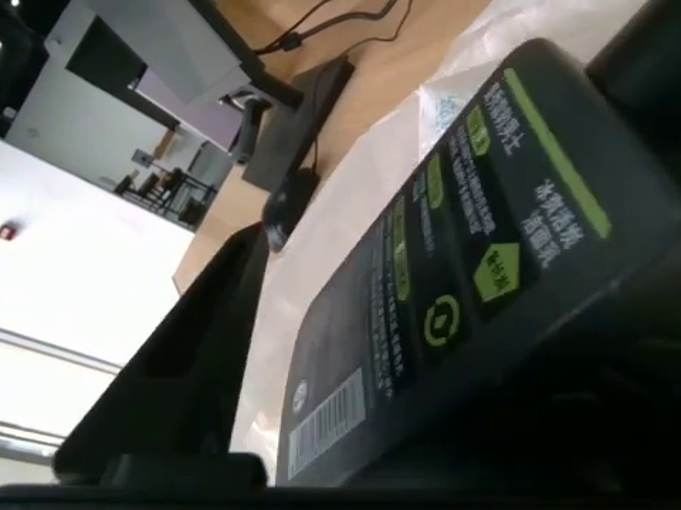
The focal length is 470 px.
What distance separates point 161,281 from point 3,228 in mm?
929

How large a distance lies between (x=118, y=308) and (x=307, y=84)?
119.79 inches

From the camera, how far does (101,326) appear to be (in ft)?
10.55

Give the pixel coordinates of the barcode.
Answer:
(324, 418)

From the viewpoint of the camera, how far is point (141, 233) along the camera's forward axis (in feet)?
10.61

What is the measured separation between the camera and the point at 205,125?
1143 millimetres

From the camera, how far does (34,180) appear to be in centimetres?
299.6

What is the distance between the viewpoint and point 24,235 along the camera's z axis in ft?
9.85

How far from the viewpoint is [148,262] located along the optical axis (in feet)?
10.74

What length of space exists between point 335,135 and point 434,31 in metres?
0.15

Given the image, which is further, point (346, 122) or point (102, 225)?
point (102, 225)

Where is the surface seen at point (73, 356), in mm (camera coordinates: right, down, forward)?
(-1728, 664, 3163)

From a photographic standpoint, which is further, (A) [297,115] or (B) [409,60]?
(A) [297,115]

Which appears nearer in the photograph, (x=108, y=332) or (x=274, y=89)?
(x=274, y=89)

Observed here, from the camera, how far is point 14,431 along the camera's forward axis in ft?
9.99

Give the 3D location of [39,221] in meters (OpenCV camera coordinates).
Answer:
(-1.849, -0.204, 3.018)

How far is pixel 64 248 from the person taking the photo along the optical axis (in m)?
3.08

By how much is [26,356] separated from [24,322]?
0.22 m
